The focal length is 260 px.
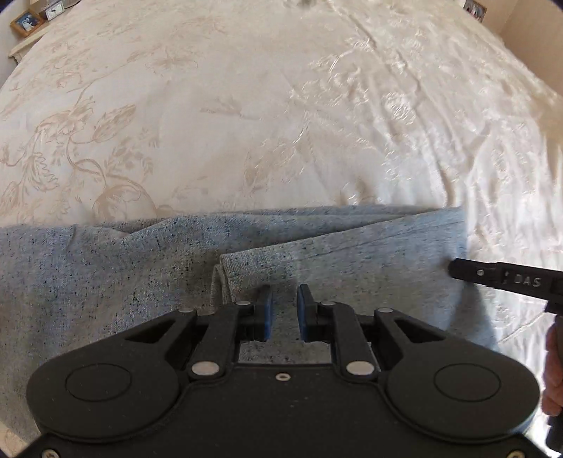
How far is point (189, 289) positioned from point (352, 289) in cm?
10.5

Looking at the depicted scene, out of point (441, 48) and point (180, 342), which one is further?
point (441, 48)

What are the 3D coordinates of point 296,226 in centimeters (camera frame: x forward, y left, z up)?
(17.7, -0.9, 0.3)

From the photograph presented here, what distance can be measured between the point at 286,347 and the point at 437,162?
0.251 metres

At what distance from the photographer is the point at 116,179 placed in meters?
0.197

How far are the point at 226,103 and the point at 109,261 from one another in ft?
0.609

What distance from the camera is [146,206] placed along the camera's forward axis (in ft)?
0.626

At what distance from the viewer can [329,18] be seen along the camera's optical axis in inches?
15.03

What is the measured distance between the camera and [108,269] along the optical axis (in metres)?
0.157

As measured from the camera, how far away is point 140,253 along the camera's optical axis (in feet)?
0.517

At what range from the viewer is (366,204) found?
21.4 centimetres

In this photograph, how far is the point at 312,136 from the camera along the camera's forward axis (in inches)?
9.30

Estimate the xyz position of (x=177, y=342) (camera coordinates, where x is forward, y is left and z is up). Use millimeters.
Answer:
(72, 33, -35)

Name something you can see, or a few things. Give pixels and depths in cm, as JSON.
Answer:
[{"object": "cream embroidered bedspread", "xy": [246, 105], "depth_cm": 24.4}]

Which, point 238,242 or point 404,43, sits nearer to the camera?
point 238,242

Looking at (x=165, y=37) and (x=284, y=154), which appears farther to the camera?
(x=165, y=37)

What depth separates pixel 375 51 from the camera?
0.332 metres
